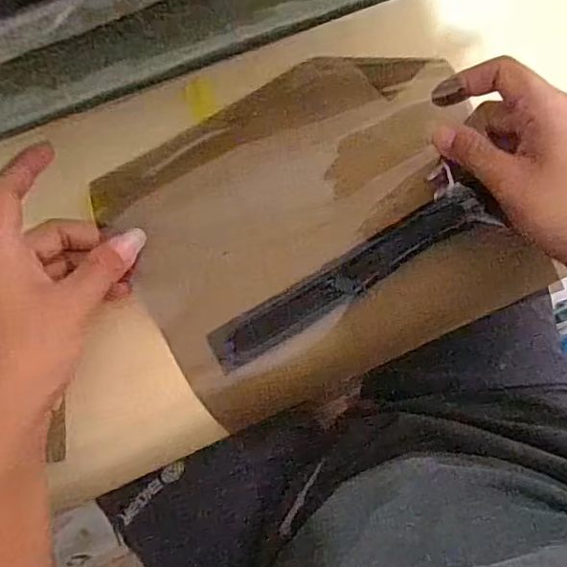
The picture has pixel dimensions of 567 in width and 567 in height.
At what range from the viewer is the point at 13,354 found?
315mm

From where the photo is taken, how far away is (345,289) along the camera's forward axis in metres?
0.371

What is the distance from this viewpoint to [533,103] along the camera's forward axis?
302mm

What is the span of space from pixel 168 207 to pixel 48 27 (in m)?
0.126

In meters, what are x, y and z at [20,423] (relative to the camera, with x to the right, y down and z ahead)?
(-0.139, 0.076, 0.321)

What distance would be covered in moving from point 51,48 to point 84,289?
140 mm

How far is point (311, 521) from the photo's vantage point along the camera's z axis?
0.447m

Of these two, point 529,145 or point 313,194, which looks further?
point 313,194

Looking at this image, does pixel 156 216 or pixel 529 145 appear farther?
pixel 156 216

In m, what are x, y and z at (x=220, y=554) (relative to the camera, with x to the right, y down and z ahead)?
(-0.050, 0.233, 0.482)

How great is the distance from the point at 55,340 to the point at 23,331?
0.057 feet

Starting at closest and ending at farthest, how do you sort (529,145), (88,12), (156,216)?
1. (529,145)
2. (88,12)
3. (156,216)

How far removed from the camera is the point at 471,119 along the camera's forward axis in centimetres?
34.9

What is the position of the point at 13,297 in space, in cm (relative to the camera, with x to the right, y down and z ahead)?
(-14.1, 0.7, 31.7)

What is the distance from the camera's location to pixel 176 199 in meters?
0.404

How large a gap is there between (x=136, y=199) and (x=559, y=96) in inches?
11.29

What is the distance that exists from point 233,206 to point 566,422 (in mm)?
375

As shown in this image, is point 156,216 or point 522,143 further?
point 156,216

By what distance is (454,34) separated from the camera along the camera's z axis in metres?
0.396

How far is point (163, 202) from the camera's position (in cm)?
40.3

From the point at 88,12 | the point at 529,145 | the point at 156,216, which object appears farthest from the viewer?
the point at 156,216

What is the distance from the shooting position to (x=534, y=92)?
0.993 ft

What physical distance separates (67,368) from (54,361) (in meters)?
0.010
